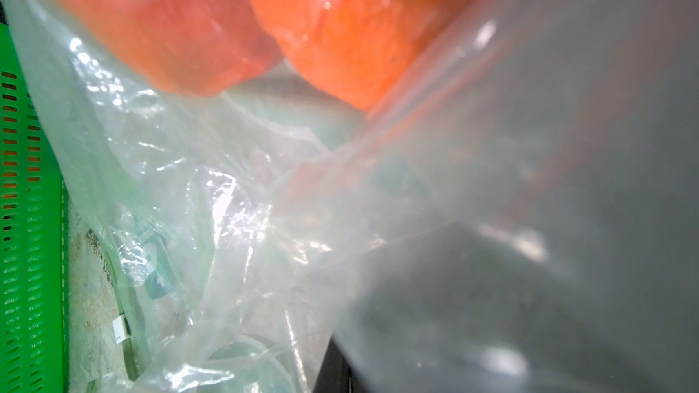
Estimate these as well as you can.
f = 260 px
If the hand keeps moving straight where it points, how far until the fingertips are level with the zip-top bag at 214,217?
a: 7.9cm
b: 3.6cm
b
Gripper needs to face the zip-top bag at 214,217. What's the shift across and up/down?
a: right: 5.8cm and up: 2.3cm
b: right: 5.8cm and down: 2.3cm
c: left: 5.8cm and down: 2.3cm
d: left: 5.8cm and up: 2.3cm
d
